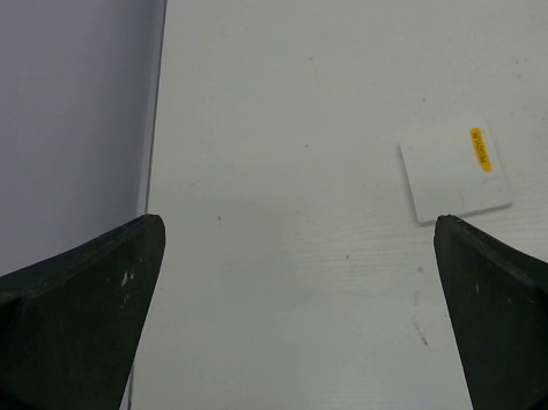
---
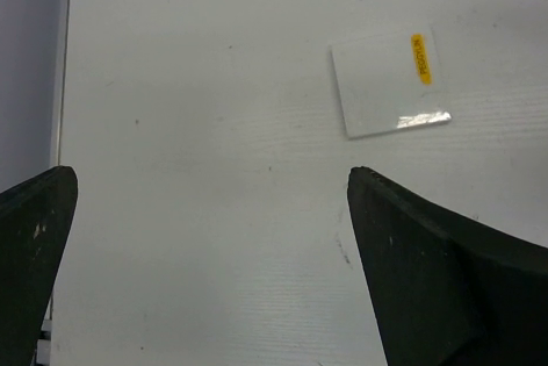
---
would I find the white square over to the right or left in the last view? Right.
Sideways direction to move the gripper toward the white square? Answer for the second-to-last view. Right.
